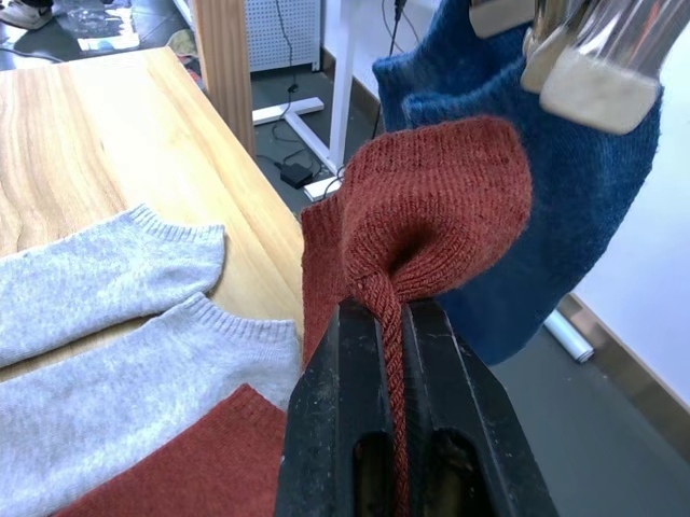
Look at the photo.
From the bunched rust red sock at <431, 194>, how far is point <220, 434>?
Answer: 0.168 m
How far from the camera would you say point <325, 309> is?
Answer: 0.107 m
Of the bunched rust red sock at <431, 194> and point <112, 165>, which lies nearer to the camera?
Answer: the bunched rust red sock at <431, 194>
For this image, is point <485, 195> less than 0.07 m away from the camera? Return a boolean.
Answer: false
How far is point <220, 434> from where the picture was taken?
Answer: 0.199 m
